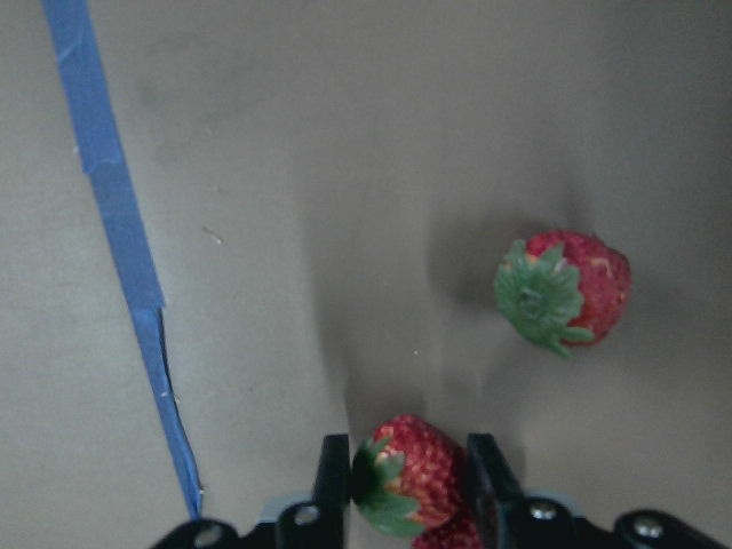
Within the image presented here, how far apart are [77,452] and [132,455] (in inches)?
0.63

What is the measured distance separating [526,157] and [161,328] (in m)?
0.111

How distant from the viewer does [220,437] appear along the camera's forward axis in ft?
0.530

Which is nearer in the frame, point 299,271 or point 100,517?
point 299,271

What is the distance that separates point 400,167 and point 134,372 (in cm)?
9.5

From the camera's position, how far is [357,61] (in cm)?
13.1

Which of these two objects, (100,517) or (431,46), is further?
(100,517)

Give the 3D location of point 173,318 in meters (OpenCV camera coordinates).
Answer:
(-0.054, 0.012, 0.148)

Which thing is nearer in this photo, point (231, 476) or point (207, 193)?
point (207, 193)

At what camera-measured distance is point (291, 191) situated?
0.459 ft

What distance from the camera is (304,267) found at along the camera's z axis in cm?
14.7

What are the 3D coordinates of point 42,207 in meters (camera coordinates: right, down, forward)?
(-0.083, -0.018, 0.136)

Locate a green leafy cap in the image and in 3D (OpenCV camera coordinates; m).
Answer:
(371, 485), at (0.001, 0.056, 0.142)

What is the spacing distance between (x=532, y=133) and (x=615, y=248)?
0.043 meters

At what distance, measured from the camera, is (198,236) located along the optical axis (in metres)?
0.142

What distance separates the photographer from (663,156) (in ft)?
0.477

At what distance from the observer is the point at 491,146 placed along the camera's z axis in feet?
0.461

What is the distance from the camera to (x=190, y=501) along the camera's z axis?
0.549 ft
